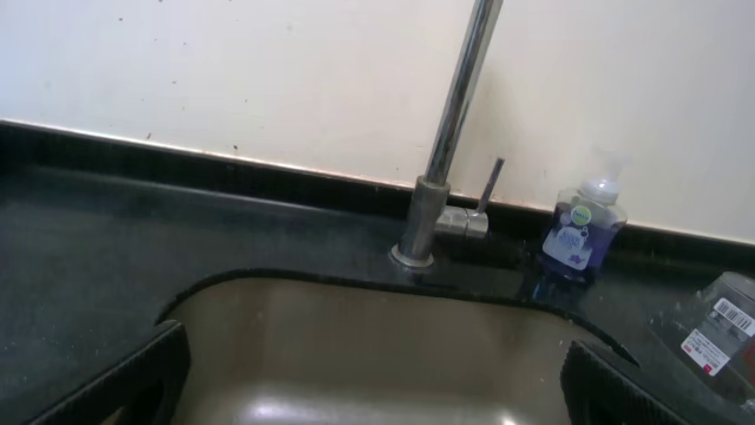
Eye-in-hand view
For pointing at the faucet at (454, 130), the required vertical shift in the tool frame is down.
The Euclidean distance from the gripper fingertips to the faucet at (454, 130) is 0.297 m.
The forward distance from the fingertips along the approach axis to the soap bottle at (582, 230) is 0.305 m.
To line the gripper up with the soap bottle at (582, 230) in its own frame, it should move 0.226 m right and 0.146 m down.
